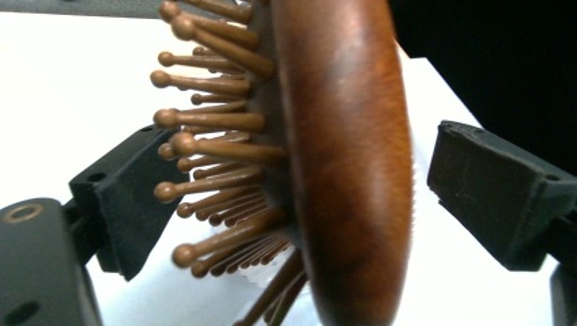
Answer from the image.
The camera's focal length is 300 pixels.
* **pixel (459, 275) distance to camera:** 290mm
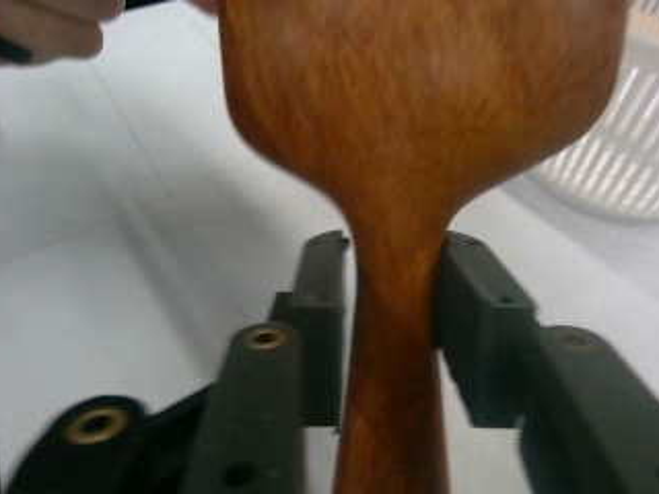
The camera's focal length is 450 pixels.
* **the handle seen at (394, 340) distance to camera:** 87mm
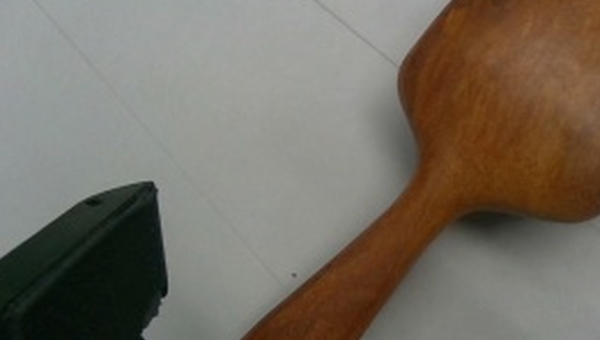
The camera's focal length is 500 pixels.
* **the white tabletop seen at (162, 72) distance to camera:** 229mm
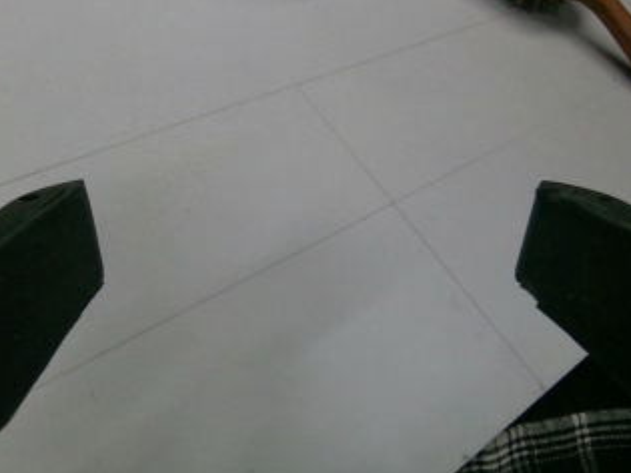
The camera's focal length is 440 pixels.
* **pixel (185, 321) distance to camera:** 174mm
